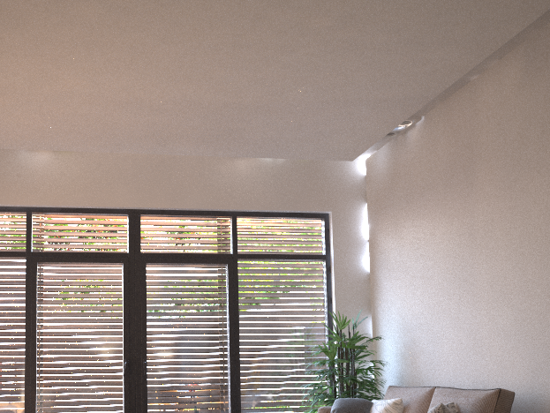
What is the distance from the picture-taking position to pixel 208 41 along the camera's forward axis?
224 inches

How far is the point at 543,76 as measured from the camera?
19.6 ft

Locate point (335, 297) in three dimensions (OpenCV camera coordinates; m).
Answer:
(0.69, 1.05, 8.98)

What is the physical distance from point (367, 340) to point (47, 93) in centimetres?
411

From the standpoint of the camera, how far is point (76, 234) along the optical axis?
28.1ft

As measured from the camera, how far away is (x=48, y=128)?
24.5ft

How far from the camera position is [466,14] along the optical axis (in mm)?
5465

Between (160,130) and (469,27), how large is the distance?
10.5 ft

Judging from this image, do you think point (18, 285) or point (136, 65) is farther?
point (18, 285)

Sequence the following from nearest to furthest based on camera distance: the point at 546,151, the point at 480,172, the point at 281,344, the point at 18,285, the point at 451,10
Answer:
the point at 451,10, the point at 546,151, the point at 480,172, the point at 18,285, the point at 281,344

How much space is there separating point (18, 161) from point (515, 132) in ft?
16.7

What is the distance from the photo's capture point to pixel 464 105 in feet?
23.4

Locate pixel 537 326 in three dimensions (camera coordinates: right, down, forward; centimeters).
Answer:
(195, 89, 587)

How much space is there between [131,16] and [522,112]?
306 centimetres

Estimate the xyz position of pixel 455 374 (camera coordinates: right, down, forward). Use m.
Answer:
(1.63, 1.52, 7.03)

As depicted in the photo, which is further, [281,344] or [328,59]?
[281,344]

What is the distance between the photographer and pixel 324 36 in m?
5.71

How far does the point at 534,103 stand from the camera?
19.9 feet

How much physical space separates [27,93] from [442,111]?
12.3 ft

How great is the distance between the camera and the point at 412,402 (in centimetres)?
684

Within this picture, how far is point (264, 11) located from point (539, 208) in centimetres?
249

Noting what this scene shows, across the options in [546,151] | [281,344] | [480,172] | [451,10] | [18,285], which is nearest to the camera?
[451,10]
